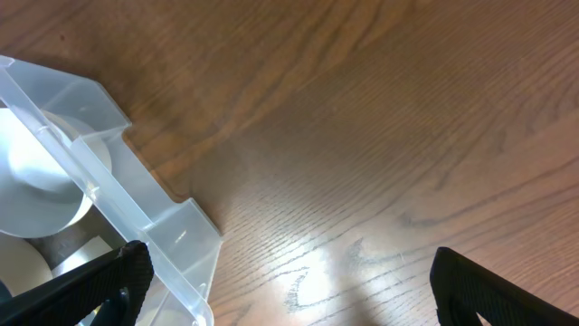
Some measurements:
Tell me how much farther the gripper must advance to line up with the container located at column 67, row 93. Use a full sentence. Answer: Along the gripper's pointing direction, the container located at column 67, row 93 lies ahead of the fingertips by 201 millimetres.
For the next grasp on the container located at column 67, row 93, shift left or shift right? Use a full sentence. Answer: In this image, the container located at column 67, row 93 sits on the gripper's left.
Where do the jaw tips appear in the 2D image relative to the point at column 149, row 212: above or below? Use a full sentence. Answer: In the 2D image, the jaw tips are below the point at column 149, row 212.
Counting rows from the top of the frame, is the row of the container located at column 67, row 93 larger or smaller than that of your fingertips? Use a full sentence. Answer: The row number is smaller for the container located at column 67, row 93.
